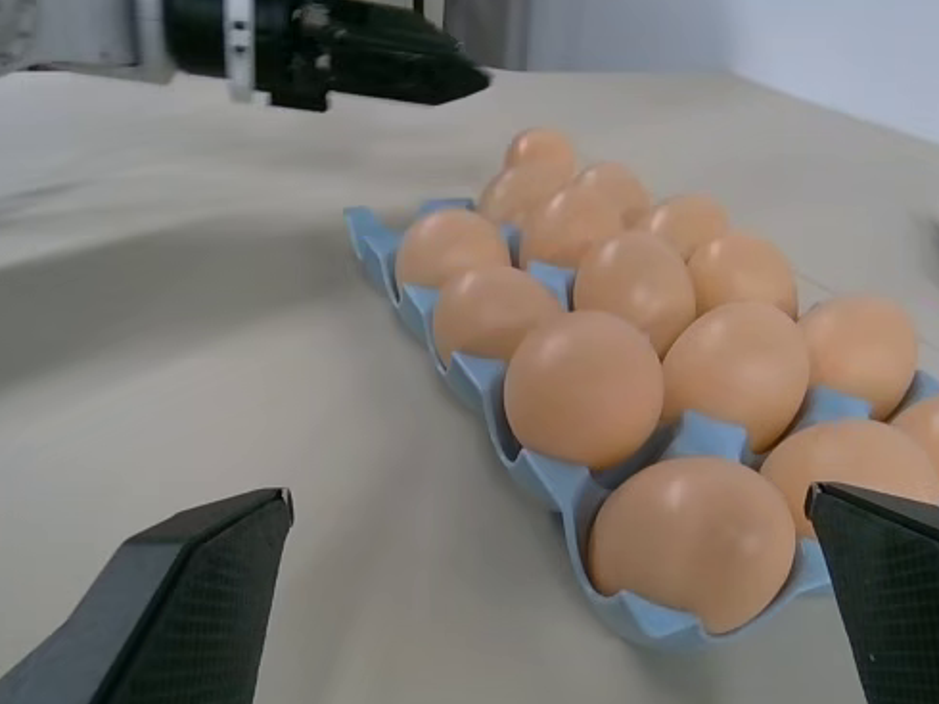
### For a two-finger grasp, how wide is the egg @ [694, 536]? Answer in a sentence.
Side to side, the width of the egg @ [694, 536] is about 43 millimetres.

